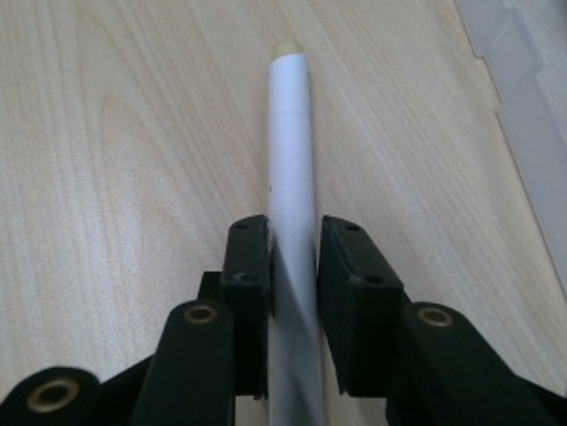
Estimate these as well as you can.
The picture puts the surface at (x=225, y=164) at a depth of 13 cm.
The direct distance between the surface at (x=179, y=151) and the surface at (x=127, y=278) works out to 4 cm.
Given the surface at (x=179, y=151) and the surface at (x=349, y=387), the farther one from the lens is the surface at (x=179, y=151).
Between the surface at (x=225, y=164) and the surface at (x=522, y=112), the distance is 10 cm.
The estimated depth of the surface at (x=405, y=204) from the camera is 13 cm.
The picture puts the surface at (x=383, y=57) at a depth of 15 cm.
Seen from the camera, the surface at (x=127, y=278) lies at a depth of 11 cm.
